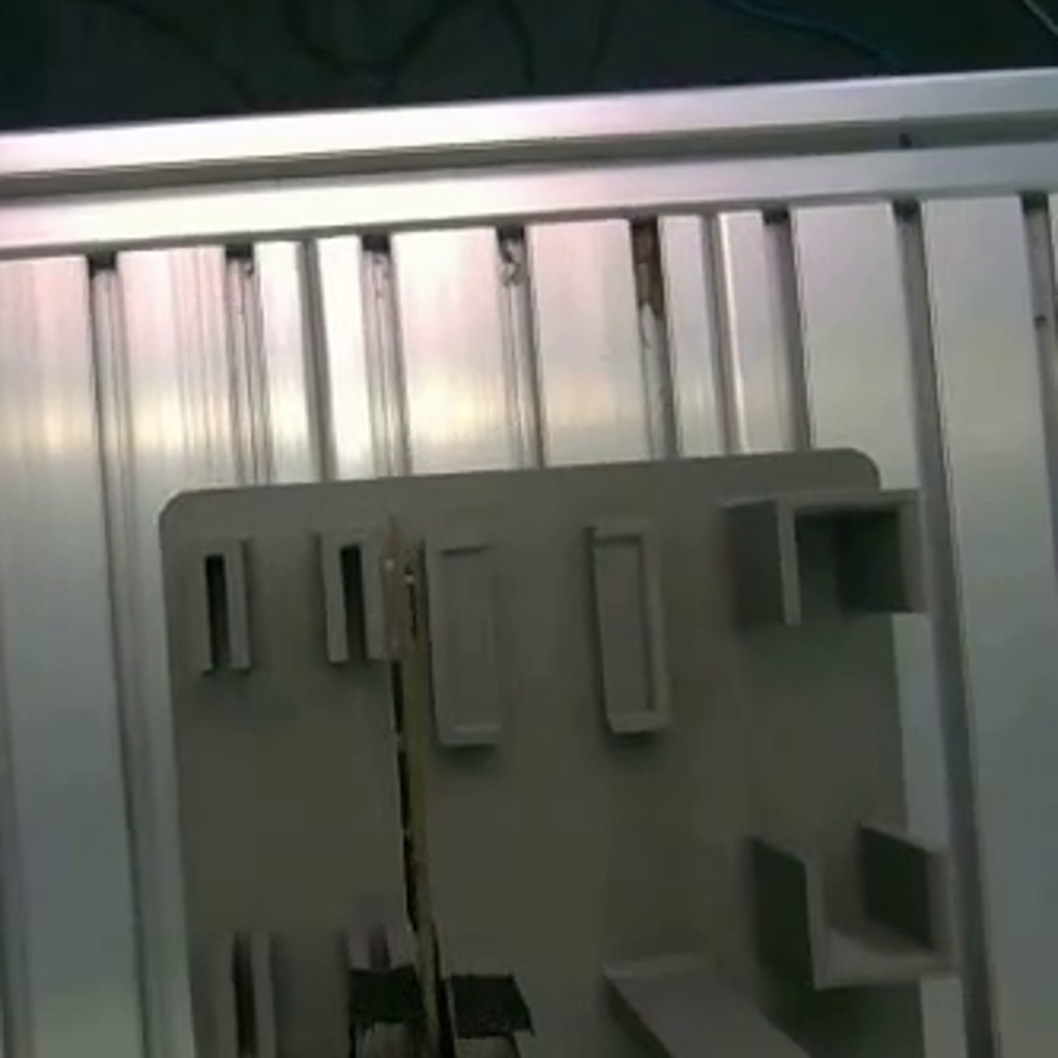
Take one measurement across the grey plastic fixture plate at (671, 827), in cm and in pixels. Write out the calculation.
Physical span ~ 20.3 cm
Edges: (183, 825), (900, 778)
Span in pixels = sqrt((900 - 183)**2 + (825 - 778)**2) = 719 px
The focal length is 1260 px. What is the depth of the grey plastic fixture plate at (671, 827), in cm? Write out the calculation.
Distance from the camera = focal length * physical span / span in pixels = 1260 * 20.3 / 719 = 35.6 cm
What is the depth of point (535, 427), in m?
0.366
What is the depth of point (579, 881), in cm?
35.3
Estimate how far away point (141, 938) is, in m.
0.358
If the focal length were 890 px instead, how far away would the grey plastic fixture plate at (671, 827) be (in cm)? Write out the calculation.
Distance from the camera = focal length * physical span / span in pixels = 890 * 20.3 / 719 = 25.1 cm
